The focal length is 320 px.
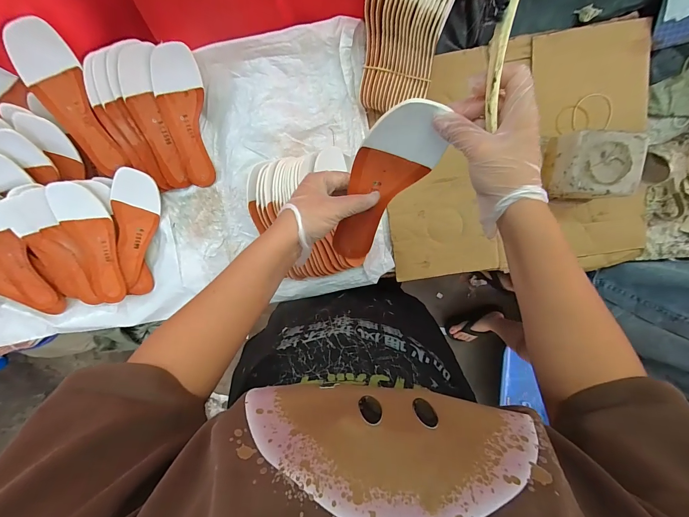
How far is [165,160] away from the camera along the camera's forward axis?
0.61 metres

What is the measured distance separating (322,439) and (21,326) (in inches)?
32.17

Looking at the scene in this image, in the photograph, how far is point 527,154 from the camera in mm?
273

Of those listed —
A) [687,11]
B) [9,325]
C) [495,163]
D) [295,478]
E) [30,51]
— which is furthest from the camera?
[9,325]

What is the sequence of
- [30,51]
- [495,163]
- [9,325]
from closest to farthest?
[495,163] < [30,51] < [9,325]

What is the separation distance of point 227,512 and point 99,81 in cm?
65.7

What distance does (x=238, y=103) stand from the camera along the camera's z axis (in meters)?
0.62

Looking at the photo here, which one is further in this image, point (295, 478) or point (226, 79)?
point (226, 79)

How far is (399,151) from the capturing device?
1.141 feet

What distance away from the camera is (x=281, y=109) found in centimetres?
60.7

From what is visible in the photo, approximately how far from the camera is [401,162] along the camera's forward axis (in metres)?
0.36

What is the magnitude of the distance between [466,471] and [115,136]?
2.328ft

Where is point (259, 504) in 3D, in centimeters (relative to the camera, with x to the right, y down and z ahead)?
(-4.3, 12.5, 16.2)

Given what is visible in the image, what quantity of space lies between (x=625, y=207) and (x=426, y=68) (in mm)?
484

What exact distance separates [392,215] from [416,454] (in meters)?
0.51

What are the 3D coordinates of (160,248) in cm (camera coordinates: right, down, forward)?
(-38.9, -2.0, 67.0)

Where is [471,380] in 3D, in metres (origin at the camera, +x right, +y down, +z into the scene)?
(0.568, 0.546, 1.425)

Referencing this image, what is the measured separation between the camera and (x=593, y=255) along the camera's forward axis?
26.34 inches

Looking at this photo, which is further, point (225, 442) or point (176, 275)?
point (176, 275)

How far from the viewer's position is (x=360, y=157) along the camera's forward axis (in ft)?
1.18

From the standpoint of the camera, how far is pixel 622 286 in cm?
67.5

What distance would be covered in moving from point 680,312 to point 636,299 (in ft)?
0.27

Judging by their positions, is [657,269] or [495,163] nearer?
[495,163]
